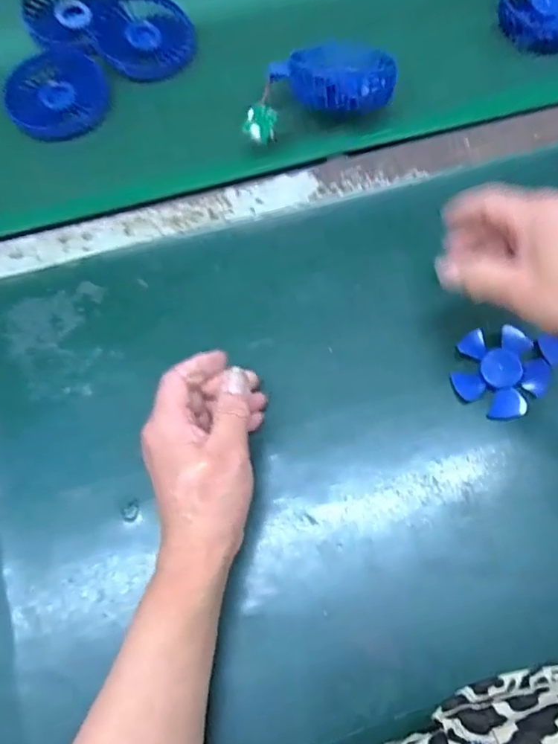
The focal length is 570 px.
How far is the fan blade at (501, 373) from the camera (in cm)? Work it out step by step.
Edge pixels: (450, 375), (552, 375)
True size ~ 7.8 cm
Apparent size = 552 - 450 = 102 px
Depth = focal length * true size / apparent size = 570 * 7.8 / 102 = 43.6 cm
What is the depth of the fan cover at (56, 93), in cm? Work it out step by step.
Edge pixels: (2, 93), (111, 93)
True size ~ 9.6 cm
Apparent size = 111 - 2 = 109 px
Depth = focal length * true size / apparent size = 570 * 9.6 / 109 = 50.2 cm
